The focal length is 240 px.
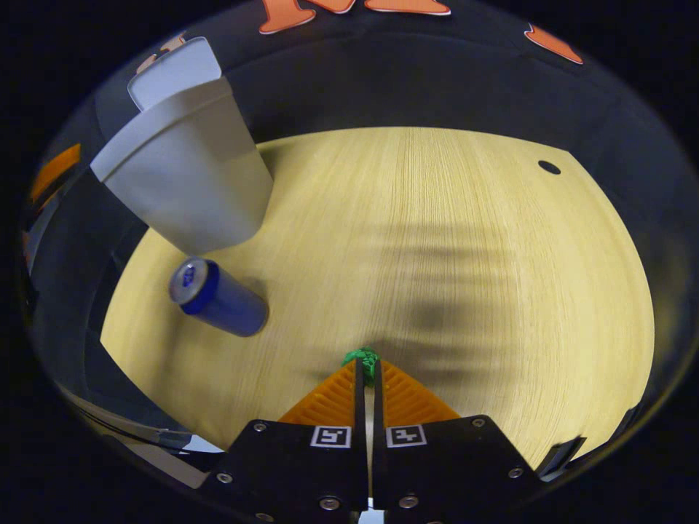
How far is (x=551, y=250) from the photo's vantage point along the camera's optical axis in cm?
22.2

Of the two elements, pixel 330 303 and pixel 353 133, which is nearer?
pixel 330 303

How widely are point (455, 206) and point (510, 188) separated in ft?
0.406

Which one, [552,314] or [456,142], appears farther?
[456,142]

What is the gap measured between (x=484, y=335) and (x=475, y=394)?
0.067 metres

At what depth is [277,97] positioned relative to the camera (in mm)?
378

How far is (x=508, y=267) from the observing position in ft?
0.739

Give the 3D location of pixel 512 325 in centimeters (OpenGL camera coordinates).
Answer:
(16.6, -7.3, -18.9)

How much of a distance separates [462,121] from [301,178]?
41.6 centimetres

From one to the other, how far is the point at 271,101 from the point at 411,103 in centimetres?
31.9

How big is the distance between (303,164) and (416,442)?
0.499 m

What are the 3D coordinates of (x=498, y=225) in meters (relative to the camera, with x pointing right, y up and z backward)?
(0.194, 0.056, -0.260)

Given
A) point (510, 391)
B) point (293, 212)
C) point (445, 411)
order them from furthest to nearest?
point (293, 212) → point (510, 391) → point (445, 411)

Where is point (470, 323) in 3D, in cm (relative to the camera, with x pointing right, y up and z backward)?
(11.9, -6.9, -20.3)

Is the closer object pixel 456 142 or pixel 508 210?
pixel 508 210

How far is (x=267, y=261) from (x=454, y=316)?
243mm

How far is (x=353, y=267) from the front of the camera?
0.886ft

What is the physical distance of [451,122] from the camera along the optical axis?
0.434 meters

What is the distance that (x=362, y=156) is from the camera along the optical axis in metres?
0.416

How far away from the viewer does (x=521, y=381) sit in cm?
15.4

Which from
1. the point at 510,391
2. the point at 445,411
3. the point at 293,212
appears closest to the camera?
the point at 445,411

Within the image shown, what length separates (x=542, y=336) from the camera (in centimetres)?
17.2

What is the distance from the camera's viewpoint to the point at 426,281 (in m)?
0.239
